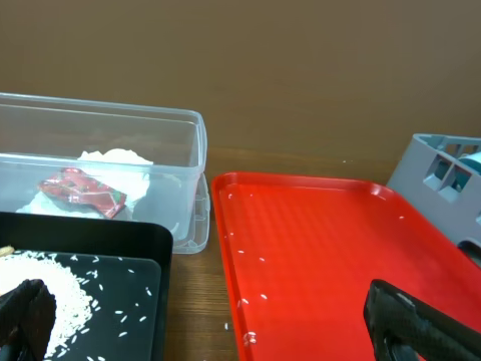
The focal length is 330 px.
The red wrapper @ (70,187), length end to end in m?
I'd guess 0.074 m.
